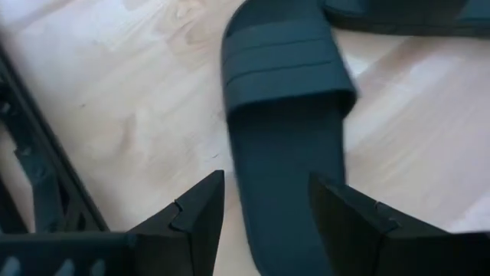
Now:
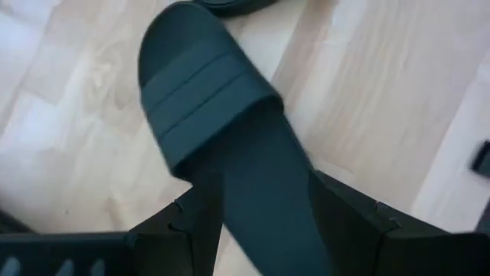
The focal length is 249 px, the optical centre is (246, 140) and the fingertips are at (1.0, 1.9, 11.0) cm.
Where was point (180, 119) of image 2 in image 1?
[259, 70]
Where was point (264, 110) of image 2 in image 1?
[328, 106]
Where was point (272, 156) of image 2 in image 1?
[313, 149]
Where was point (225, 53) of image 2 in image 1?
[321, 38]
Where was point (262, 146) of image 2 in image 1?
[307, 135]
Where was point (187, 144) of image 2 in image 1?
[257, 94]
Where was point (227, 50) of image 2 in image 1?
[326, 39]
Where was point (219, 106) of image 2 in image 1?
[301, 77]
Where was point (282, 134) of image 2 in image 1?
[330, 136]
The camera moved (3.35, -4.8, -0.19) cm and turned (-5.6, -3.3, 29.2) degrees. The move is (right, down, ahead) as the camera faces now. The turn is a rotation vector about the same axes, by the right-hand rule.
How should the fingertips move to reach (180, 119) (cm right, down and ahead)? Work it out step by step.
Match in image 1: (259, 70)
Lens distortion: small
Without the rotation = (259, 70) rotated by (5.6, 3.3, -29.2) degrees = (230, 43)
Shift in y = 43 - 119 = -76 px
Pixels from centre = 43 - 140 = -97 px
Depth = (focal length × move down - pixels from centre × move ahead) / shift = (249 × (-4.8) - (-97) × (-0.19)) / (-76) = (-1195.2 - 18.43) / (-76) = -1213.63 / (-76) = 16.0 cm
Right of the camera = (x - centre x) × depth / focal length = (180 - 246) × 16.0 / 249 = -4.2 cm
Down from the camera = (y - centre y) × depth / focal length = (119 - 140) × 16.0 / 249 = -1.3 cm
From the fingertips = (right, down, depth) - fingertips = (-4.2, -1.3, 16.0) - (1.0, 1.9, 11.0) = (-5.2, -3.2, 5.0) cm
Between the fingers? no
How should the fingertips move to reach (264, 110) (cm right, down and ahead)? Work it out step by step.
Match in image 1: (328, 106)
Lens distortion: small
Without the rotation = (328, 106) rotated by (5.6, 3.3, -29.2) degrees = (311, 40)
Shift in y = 40 - 110 = -70 px
Pixels from centre = 40 - 140 = -100 px
Depth = (focal length × move down - pixels from centre × move ahead) / shift = (249 × (-4.8) - (-100) × (-0.19)) / (-70) = (-1195.2 - 19) / (-70) = -1214.2 / (-70) = 17.3 cm
Right of the camera = (x - centre x) × depth / focal length = (264 - 246) × 17.3 / 249 = 1.3 cm
Down from the camera = (y - centre y) × depth / focal length = (110 - 140) × 17.3 / 249 = -2.1 cm
From the fingertips = (right, down, depth) - fingertips = (1.3, -2.1, 17.3) - (1.0, 1.9, 11.0) = (0.3, -4.0, 6.3) cm
Between the fingers? no
